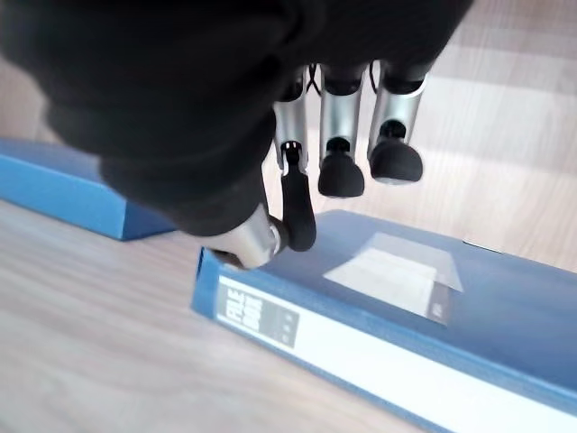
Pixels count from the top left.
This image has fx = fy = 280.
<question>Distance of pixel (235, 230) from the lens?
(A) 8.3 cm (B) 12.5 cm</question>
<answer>(A)</answer>
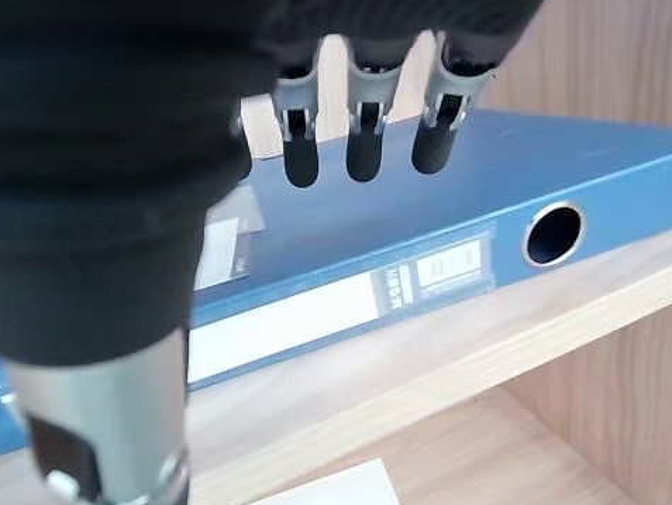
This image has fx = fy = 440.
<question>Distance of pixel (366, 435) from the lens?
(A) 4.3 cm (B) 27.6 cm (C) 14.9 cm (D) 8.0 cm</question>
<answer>(C)</answer>
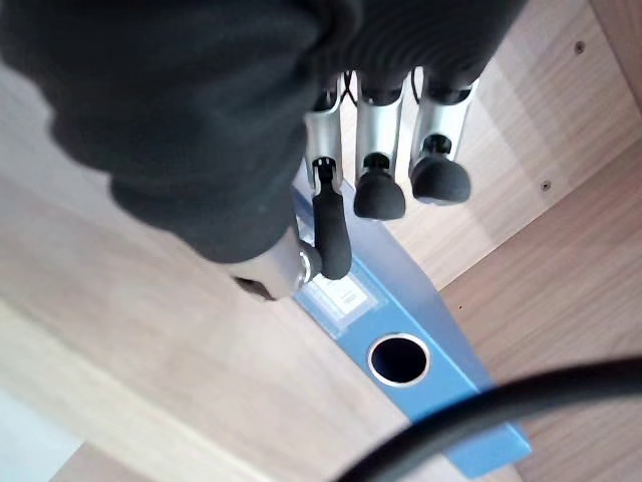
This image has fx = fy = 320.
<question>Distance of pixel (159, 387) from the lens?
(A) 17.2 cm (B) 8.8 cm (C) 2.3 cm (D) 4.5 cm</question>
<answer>(B)</answer>
